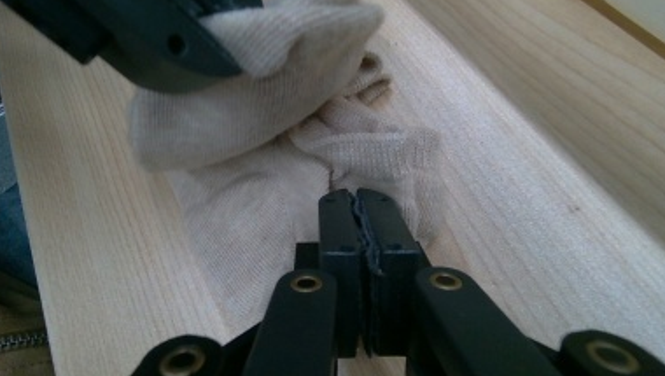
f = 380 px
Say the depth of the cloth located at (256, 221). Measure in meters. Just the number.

0.113

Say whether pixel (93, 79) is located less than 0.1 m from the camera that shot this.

no

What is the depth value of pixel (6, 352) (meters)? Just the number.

0.151

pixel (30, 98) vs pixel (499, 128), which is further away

pixel (30, 98)

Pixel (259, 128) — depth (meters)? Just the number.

0.105

